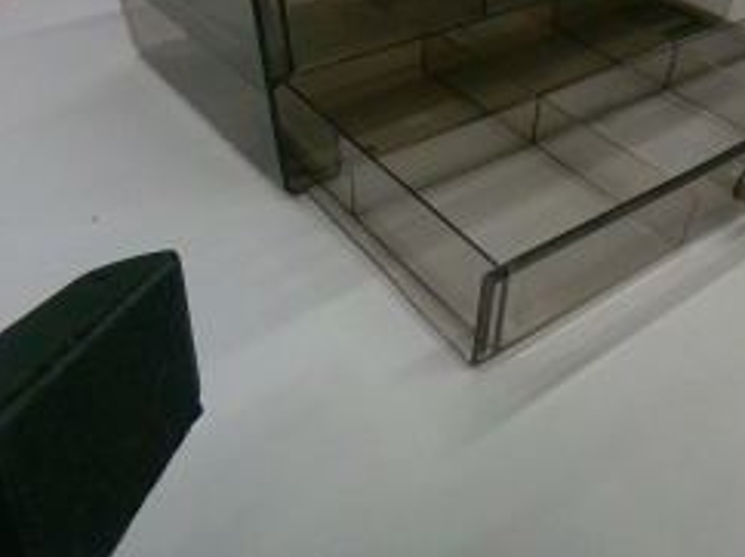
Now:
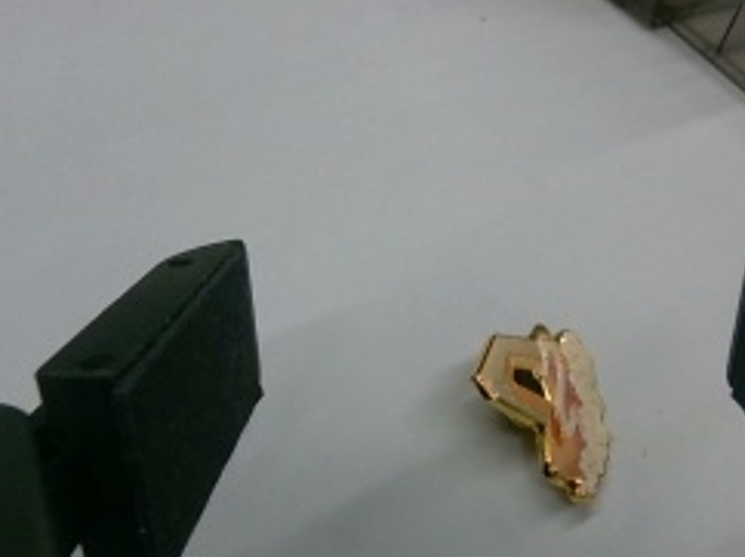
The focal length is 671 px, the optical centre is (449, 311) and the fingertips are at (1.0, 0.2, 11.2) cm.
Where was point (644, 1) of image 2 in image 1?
[275, 168]
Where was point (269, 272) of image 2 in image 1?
out of view
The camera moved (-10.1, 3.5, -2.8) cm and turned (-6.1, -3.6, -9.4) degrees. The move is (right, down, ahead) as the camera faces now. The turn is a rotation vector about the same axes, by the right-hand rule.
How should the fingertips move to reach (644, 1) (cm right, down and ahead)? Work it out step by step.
Same point in image 1: (275, 168)
Lens distortion: small
Corrected for the turn = (275, 168) rotated by (6.1, 3.6, 9.4) degrees = (346, 70)
Shift in x = 346 - 644 = -298 px
Pixels from centre = 346 - 449 = -103 px
Depth = (focal length * move right - pixels from centre * move ahead) / shift = (671 * (-10.1) - (-103) * (-2.8)) / (-298) = (-6777.1 - 288.4) / (-298) = -7065.5 / (-298) = 23.7 cm
Right of the camera ~ 6.9 cm
Down from the camera ~ -11.1 cm
Offset = (right, down, depth) - fingertips = (6.9, -11.1, 23.7) - (1.0, 0.2, 11.2) = (5.9, -11.3, 12.5) cm
Between the fingers? no
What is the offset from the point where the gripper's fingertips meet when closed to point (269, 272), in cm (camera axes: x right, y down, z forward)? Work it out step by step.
Same point in image 1: out of view, so can't triangulate
Depth ~ 15.3 cm
Right of the camera = (x - centre x) * depth / focal length = (269 - 449) * 15.3 / 671 = -4.1 cm
Down from the camera = (y - centre y) * depth / focal length = (272 - 311) * 15.3 / 671 = -0.9 cm
Offset = (right, down, depth) - fingertips = (-4.1, -0.9, 15.3) - (1.0, 0.2, 11.2) = (-5.1, -1.1, 4.1) cm
Between the fingers? no
